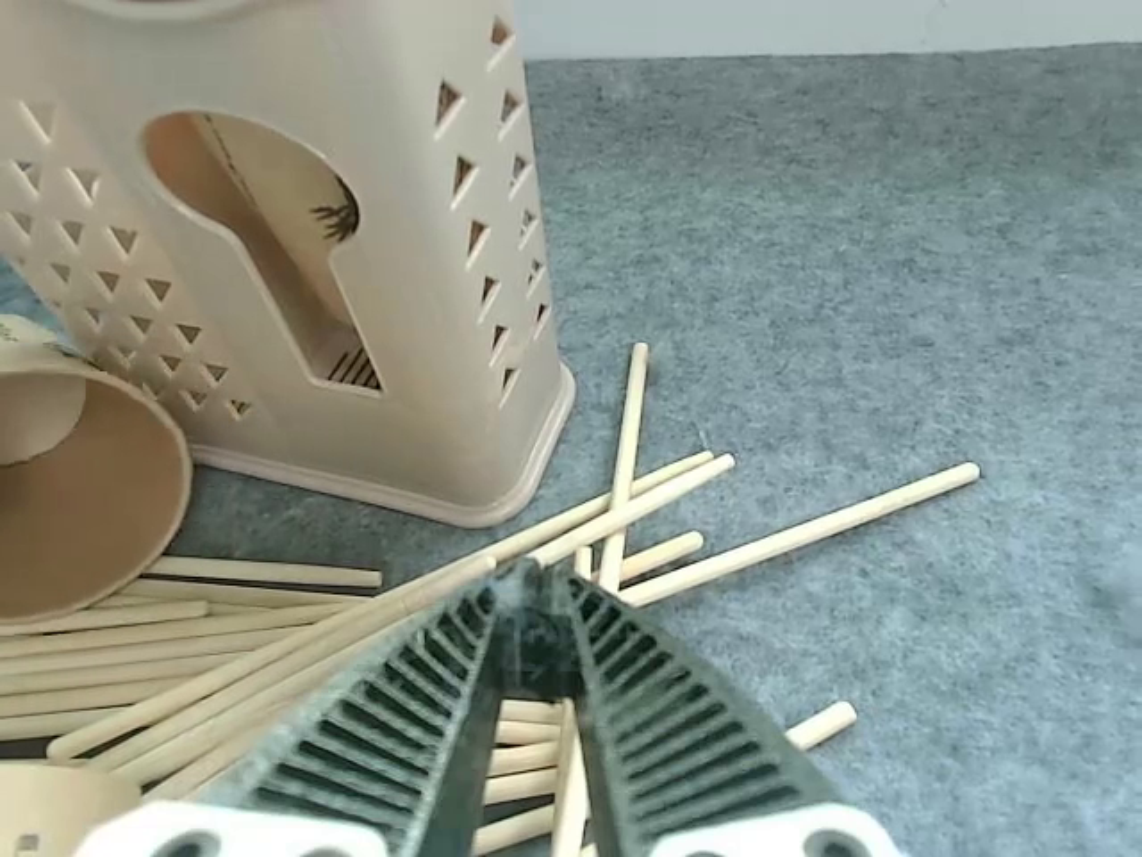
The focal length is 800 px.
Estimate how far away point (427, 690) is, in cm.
9.7
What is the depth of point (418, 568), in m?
0.236
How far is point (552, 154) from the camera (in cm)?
37.1
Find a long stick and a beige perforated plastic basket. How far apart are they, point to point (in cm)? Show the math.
Long stick: pixel (405, 599), depth ≈ 21.3 cm
Beige perforated plastic basket: pixel (411, 388), depth ≈ 20.2 cm
Difference in the image plane ≈ 5.5 cm
Depth difference = 21.3 - 20.2 = 1.1 cm
Distance = √(difference in the image plane² + depth difference²) = √(5.5² + 1.1²) = 5.6 cm
